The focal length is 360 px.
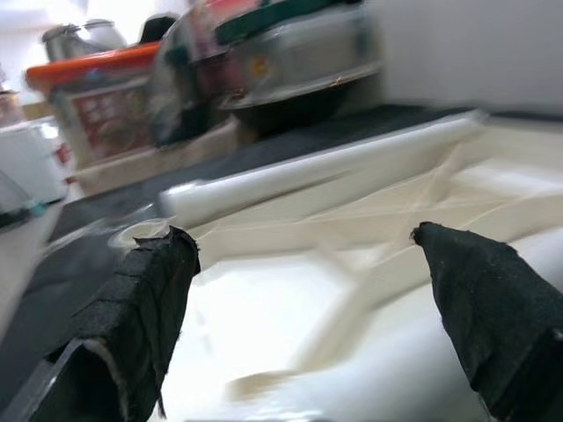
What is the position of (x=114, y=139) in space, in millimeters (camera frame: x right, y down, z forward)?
(-508, -214, 1067)

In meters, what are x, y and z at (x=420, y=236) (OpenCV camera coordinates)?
(0.040, 0.008, 0.104)

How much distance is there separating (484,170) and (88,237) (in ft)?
1.848

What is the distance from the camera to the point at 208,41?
3.833 feet

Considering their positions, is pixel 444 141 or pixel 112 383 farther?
pixel 444 141

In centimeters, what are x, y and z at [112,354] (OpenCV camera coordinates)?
(-2.9, 2.5, 6.1)

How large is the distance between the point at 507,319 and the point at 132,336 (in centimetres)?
7.1

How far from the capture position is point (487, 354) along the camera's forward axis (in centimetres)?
7.2

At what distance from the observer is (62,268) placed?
0.471m

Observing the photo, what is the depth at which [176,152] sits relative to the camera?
3.646 ft

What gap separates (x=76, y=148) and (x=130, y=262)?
1150 mm

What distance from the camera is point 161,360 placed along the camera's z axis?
78 millimetres

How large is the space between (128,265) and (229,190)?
0.354 meters

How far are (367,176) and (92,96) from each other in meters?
0.888

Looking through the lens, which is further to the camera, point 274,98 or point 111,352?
point 274,98

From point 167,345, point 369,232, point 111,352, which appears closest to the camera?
point 111,352

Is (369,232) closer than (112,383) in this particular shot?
No

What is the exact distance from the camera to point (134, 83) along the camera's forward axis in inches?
40.84

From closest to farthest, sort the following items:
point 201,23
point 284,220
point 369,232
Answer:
point 369,232 < point 284,220 < point 201,23

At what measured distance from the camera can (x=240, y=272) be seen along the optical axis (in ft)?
1.175

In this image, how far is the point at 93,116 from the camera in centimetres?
101.9

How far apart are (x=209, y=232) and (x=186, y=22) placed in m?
0.943

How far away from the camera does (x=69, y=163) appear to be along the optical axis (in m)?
1.089
